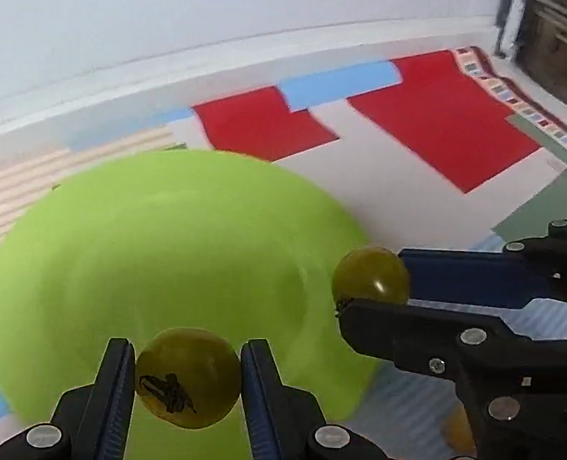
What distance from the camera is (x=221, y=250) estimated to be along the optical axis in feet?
0.861

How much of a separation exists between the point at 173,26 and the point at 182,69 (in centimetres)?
3.8

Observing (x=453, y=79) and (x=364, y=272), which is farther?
(x=453, y=79)

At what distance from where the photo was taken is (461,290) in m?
0.151

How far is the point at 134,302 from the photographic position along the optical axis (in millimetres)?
229

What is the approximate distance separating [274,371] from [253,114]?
29.5cm

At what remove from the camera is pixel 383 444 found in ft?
0.650

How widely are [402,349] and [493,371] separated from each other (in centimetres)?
3.2

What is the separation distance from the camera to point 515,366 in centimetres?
8.9

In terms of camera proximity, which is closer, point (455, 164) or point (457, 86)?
point (455, 164)

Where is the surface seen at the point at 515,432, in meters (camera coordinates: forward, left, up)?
(0.074, -0.047, -0.038)

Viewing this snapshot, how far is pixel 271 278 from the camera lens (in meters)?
0.254

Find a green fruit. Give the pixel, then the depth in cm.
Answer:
(186, 377), 10.4 cm

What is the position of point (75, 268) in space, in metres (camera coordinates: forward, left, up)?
(0.236, 0.116, -0.022)

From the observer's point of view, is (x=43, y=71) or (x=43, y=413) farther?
(x=43, y=71)

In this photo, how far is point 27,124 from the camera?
279 millimetres

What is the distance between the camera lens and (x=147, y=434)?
173 millimetres

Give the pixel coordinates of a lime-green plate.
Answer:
[119,252]

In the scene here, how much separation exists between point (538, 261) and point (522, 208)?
0.803 ft
